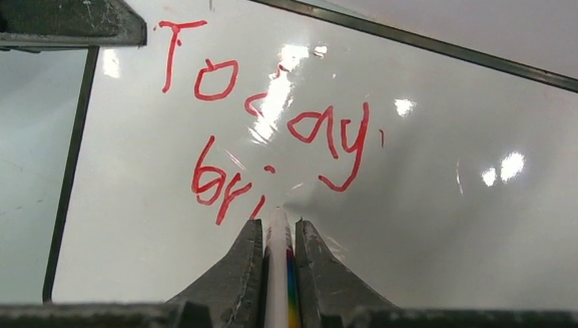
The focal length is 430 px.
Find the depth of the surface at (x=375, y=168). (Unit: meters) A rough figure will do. Approximately 0.21 meters
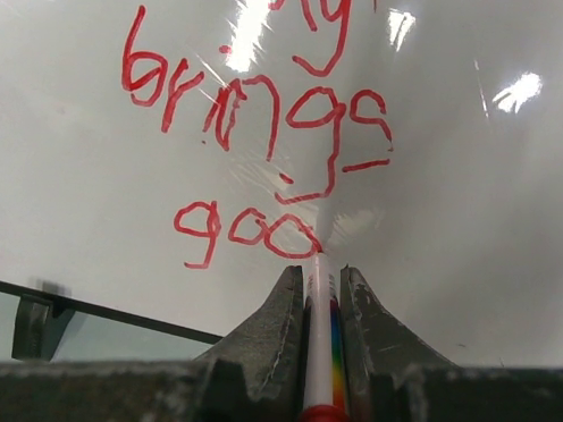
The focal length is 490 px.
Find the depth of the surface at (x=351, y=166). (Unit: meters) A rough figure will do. Approximately 0.19 meters
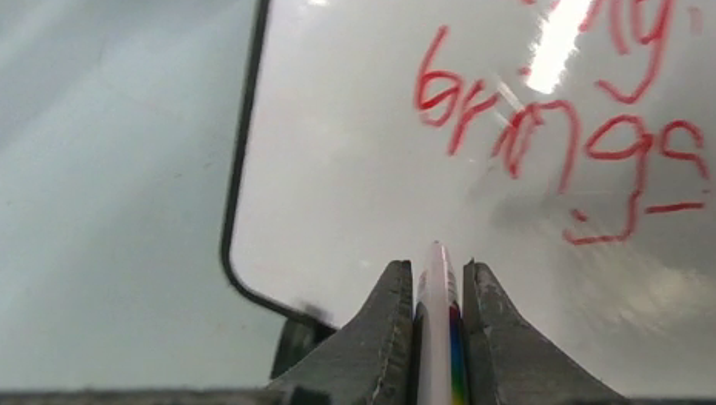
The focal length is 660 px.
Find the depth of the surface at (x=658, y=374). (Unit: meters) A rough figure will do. Approximately 0.22 meters
